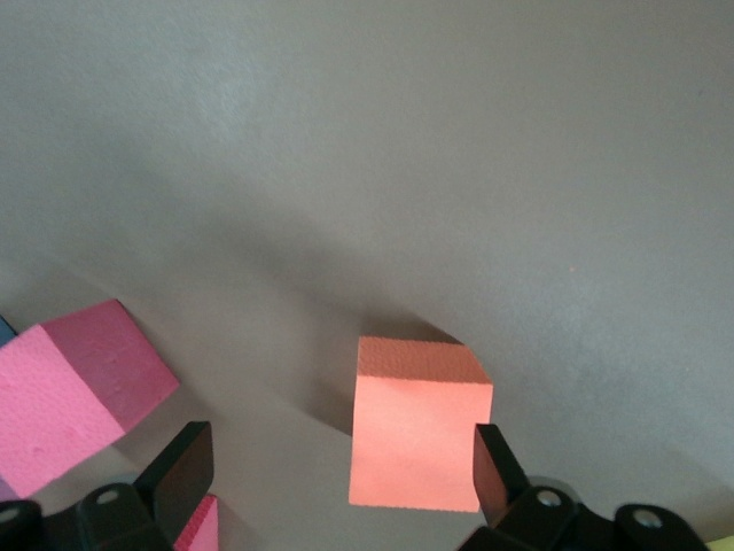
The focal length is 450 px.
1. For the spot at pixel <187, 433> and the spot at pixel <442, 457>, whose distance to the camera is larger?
It would be the spot at pixel <442, 457>.
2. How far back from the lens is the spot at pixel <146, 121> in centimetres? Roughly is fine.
It's about 23 cm away.
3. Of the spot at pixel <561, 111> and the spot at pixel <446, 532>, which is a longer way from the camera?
That would be the spot at pixel <446, 532>.
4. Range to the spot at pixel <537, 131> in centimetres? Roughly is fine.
Roughly 23 cm from the viewpoint.
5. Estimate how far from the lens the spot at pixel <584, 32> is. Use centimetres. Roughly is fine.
Depth: 22 cm.
